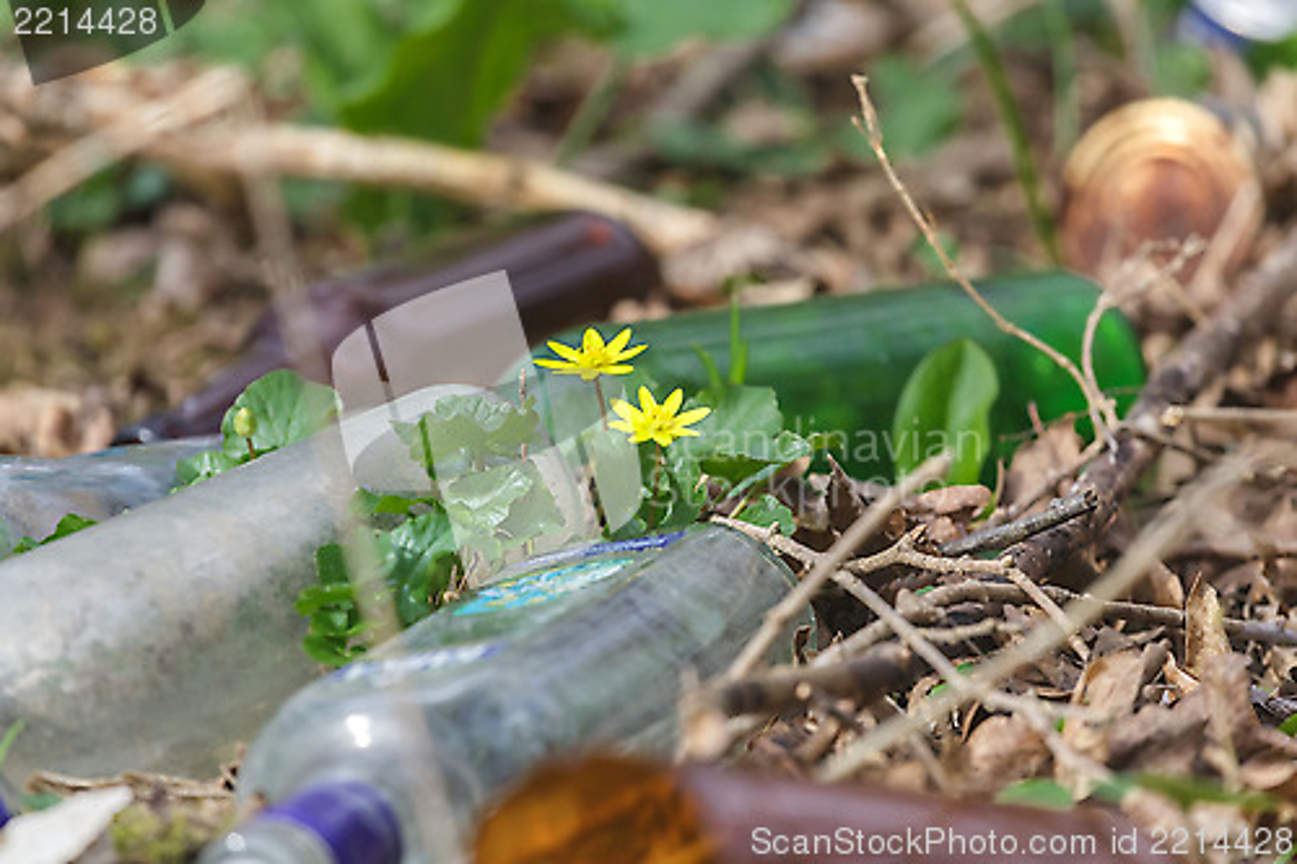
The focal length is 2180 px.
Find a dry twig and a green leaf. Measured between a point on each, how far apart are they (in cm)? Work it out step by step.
Dry twig: at (1049, 634), depth ≈ 54.9 cm
Green leaf: at (948, 411), depth ≈ 74.9 cm
Gap in the image plane ≈ 5.8 cm
Depth gap = 74.9 - 54.9 = 20.0 cm
Total distance = √(gap in the image plane² + depth gap²) = √(5.8² + 20.0²) = 20.8 cm
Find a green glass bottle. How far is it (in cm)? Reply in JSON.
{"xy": [888, 346], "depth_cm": 78.9}
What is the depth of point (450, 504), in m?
0.63
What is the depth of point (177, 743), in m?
0.59
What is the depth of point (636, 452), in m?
0.66
